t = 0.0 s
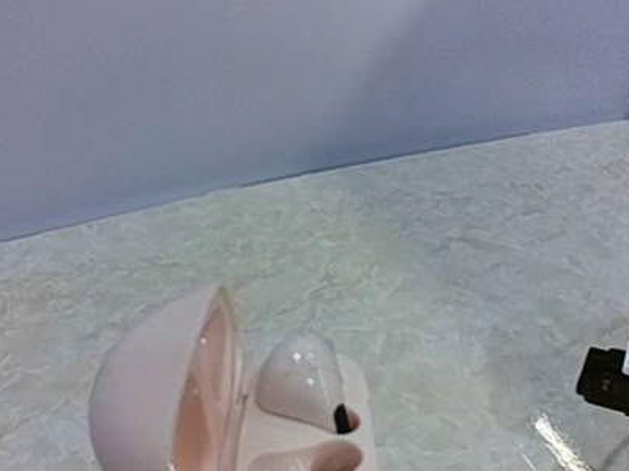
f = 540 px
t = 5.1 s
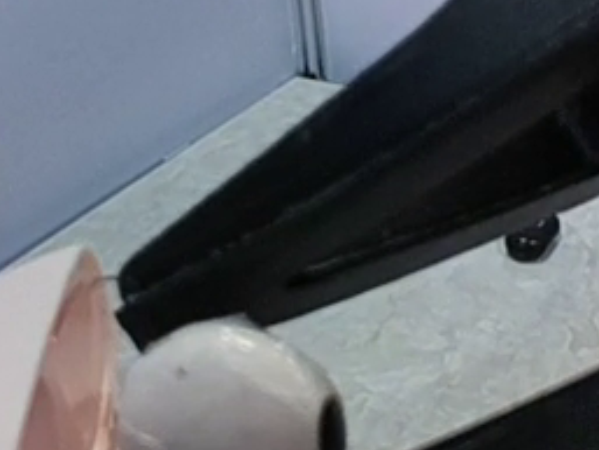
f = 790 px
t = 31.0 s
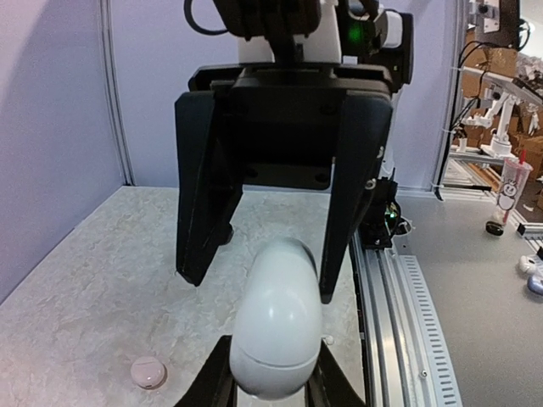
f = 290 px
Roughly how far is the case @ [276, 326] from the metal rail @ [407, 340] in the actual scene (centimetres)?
Straight line: 41.7 cm.

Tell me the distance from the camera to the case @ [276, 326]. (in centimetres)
Maybe 6.8 cm.

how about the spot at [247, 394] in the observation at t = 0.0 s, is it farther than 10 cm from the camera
No

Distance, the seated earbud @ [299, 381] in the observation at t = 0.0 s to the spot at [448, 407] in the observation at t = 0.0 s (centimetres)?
I'd say 32.4 cm.

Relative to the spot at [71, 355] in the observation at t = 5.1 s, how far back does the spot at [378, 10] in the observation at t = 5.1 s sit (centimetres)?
That's about 95.1 cm.

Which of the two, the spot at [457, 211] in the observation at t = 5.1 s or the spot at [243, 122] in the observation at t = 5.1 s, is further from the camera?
The spot at [243, 122] in the observation at t = 5.1 s, by depth.

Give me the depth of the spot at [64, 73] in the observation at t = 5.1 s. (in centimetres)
77.1 cm.

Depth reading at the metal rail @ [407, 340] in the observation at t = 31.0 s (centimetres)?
Roughly 37.5 cm from the viewpoint.

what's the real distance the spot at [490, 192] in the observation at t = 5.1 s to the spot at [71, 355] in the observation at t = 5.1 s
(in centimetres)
Approximately 5.0 cm.

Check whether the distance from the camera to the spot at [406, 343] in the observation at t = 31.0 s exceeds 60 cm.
No

